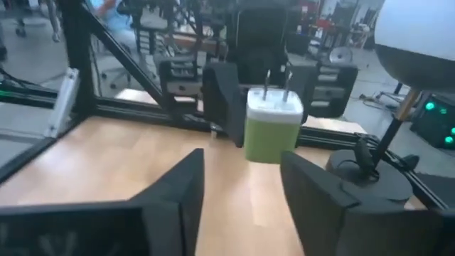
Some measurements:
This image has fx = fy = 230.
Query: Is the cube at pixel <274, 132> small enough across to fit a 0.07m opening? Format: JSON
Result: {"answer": true}
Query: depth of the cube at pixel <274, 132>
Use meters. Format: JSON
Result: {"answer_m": 0.139}
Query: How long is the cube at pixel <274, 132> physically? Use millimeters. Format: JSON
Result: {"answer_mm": 49}
